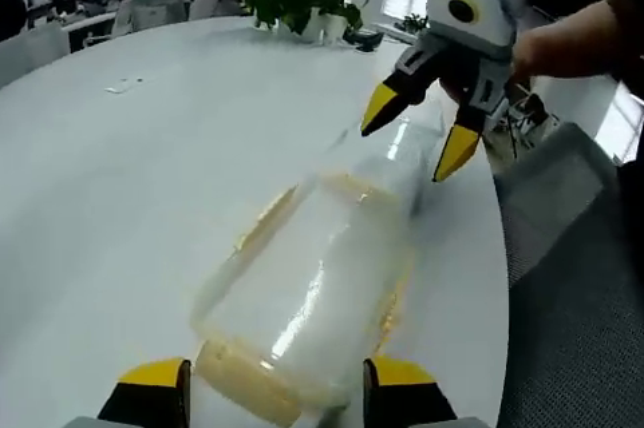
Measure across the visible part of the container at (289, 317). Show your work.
Real span ≈ 11.6 cm
Edge pixels: (254, 227), (399, 299)
Span in pixels = sqrt((399 - 254)^2 + (299 - 227)^2) = 162 px
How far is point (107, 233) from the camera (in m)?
0.185
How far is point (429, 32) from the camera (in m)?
0.195
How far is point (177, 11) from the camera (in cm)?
208.4
